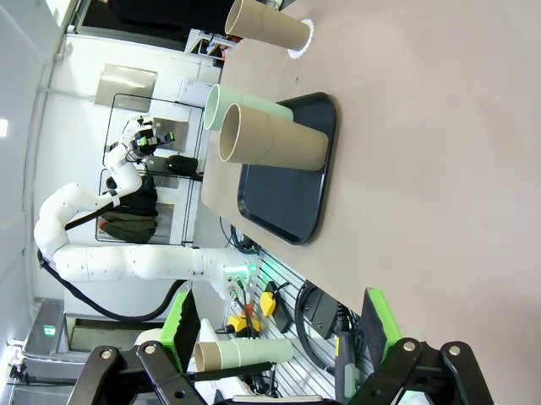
Please report the distance between the lens and the spot at (127, 143). Answer: approximately 38.5 inches
What's the spatial distance between the spot at (260, 261) and the spot at (107, 374)? Answer: approximately 35.0 inches
Is the spot at (260, 261) at less than 20 inches from the camera? True or false? Answer: false
